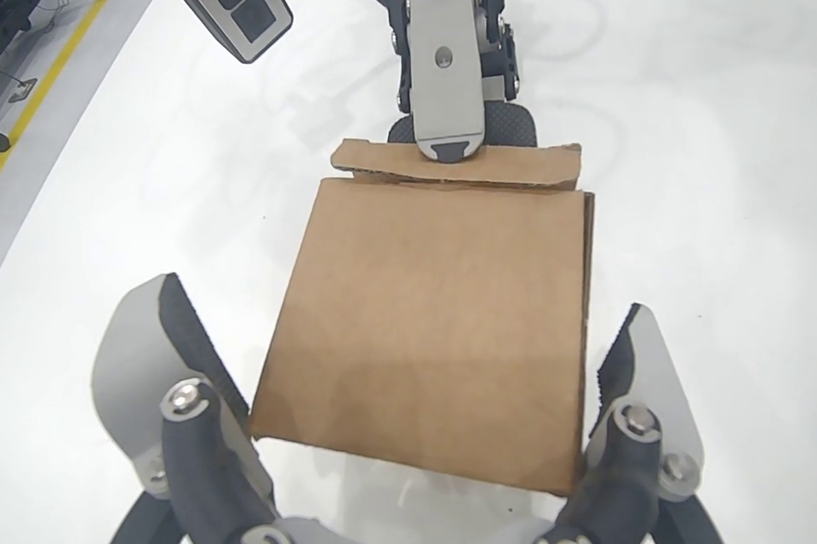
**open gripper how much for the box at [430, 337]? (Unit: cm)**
8.1 cm

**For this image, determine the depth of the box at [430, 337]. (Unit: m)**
0.103 m

